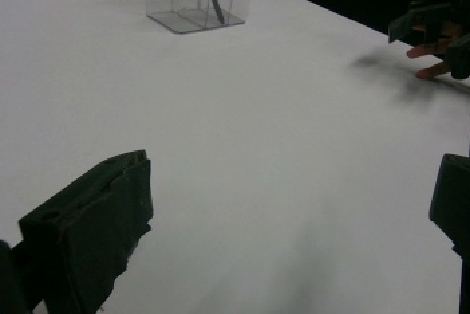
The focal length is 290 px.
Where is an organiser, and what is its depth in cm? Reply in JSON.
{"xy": [197, 8], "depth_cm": 32.8}
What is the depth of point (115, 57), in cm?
25.9
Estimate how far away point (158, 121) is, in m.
0.210
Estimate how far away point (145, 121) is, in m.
0.206
